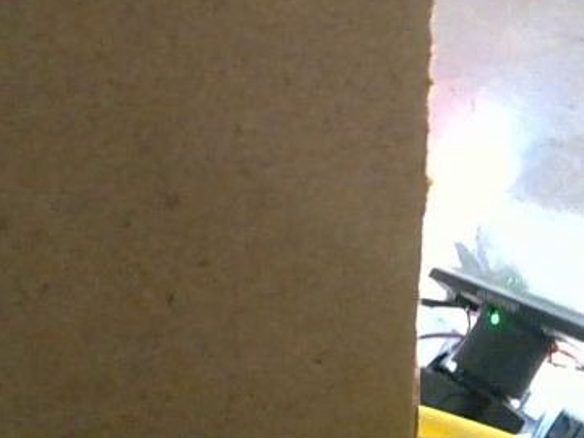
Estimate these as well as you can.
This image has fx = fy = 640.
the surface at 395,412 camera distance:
7 cm
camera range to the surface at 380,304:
6 cm
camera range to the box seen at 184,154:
5 cm
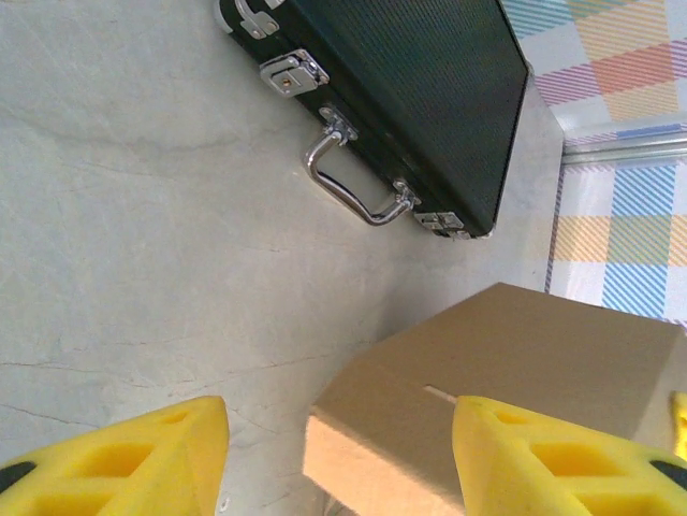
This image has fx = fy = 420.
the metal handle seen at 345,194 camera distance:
33 cm
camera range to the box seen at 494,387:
24 cm
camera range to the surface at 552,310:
33 cm
